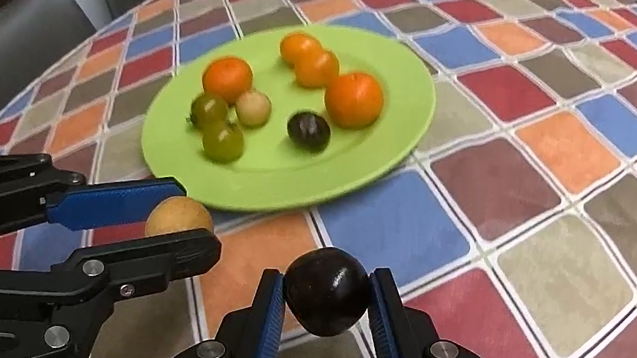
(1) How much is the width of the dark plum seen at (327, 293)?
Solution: 2.7 cm
